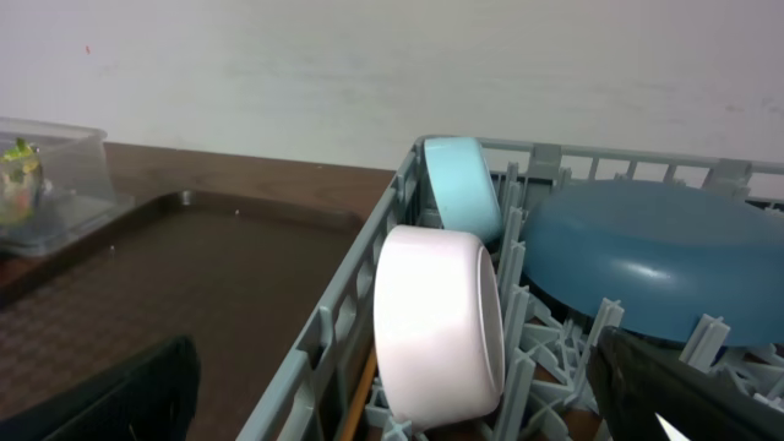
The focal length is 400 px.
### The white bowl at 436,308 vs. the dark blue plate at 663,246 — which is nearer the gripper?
the white bowl

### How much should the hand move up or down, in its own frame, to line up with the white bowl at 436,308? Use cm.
4.6 centimetres down

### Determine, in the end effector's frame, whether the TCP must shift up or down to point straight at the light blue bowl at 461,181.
down

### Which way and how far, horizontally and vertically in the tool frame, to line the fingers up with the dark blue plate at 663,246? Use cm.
17.8 centimetres to the right, 5.2 centimetres down

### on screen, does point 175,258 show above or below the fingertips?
above

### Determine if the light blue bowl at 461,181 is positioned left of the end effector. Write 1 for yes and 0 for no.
0

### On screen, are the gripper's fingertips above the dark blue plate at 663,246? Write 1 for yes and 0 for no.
0

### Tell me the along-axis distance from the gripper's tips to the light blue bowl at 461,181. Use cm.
24.6 centimetres

